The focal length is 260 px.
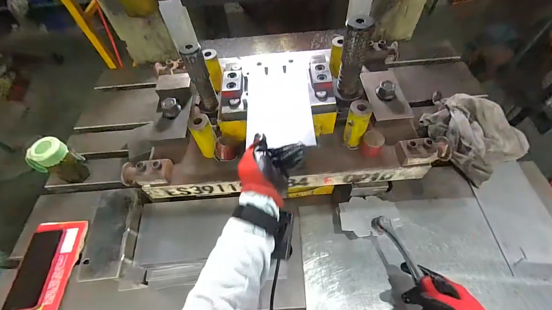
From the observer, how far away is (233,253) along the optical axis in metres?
0.322

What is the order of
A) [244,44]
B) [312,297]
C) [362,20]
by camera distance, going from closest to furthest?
1. [362,20]
2. [312,297]
3. [244,44]

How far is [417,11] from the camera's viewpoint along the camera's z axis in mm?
849

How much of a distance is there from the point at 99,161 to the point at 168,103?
1.084 feet

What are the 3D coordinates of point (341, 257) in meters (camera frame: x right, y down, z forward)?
(0.137, 0.215, 0.542)

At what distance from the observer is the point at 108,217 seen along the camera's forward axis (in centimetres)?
48.7

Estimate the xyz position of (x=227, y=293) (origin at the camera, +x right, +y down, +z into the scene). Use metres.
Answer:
(-0.056, 0.158, 0.296)

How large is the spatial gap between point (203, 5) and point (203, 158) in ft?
5.555

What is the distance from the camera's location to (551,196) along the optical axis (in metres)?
0.594

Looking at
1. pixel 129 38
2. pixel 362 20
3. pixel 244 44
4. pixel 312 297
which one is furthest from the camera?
pixel 244 44

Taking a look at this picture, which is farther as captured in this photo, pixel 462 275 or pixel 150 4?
pixel 462 275

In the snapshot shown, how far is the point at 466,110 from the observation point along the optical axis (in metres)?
0.666

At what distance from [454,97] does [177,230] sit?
2.498ft

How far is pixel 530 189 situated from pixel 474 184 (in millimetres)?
126

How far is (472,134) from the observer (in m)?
0.617

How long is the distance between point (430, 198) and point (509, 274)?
191 millimetres

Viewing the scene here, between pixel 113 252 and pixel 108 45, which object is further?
pixel 108 45

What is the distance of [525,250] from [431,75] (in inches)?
21.99

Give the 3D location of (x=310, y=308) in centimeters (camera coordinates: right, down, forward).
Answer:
(6.6, 29.3, 49.2)

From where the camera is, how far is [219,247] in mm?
333

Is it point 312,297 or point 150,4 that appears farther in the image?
point 312,297

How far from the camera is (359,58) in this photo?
47.4cm

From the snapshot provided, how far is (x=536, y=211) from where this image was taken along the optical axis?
577 millimetres
